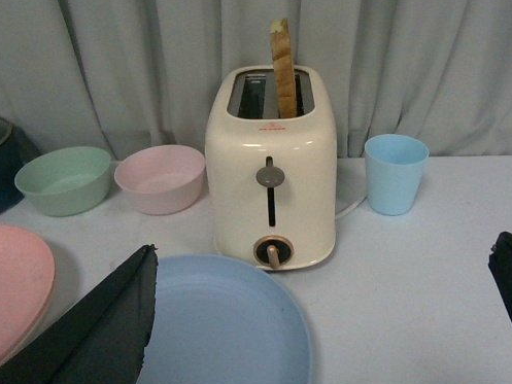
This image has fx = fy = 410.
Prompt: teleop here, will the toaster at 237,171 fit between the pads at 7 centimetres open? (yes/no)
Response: No.

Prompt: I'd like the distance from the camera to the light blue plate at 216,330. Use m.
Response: Approximately 0.375 metres.

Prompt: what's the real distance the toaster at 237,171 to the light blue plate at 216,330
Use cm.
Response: Approximately 14.8 centimetres.

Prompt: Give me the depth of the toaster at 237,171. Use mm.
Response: Approximately 372 millimetres.

